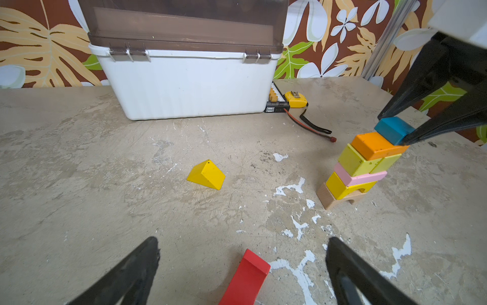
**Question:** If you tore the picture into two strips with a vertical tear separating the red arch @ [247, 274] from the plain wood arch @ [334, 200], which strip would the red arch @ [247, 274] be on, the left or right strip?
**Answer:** left

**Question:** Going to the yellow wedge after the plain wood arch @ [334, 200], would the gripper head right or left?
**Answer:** left

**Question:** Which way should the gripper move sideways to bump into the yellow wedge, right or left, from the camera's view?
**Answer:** left

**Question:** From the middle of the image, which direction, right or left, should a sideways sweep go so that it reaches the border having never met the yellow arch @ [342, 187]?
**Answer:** left

